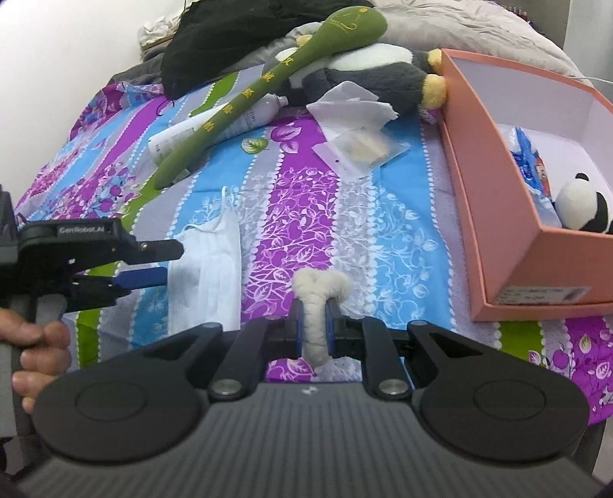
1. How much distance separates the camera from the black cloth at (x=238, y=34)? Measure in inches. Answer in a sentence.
The depth of the black cloth at (x=238, y=34) is 20.1 inches.
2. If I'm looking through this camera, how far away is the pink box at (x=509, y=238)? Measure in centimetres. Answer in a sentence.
Looking through the camera, the pink box at (x=509, y=238) is about 15.4 centimetres away.
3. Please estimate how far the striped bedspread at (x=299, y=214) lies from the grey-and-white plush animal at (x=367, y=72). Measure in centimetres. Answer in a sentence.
The grey-and-white plush animal at (x=367, y=72) lies at a distance from the striped bedspread at (x=299, y=214) of about 21.5 centimetres.
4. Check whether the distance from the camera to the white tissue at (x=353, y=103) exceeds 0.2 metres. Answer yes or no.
yes
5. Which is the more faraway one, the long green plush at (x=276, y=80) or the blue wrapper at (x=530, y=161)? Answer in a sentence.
Checking the long green plush at (x=276, y=80) against the blue wrapper at (x=530, y=161), the farther from the camera turns out to be the long green plush.
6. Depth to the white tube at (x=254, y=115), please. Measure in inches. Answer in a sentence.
Relative to the camera, the white tube at (x=254, y=115) sits at a depth of 15.7 inches.
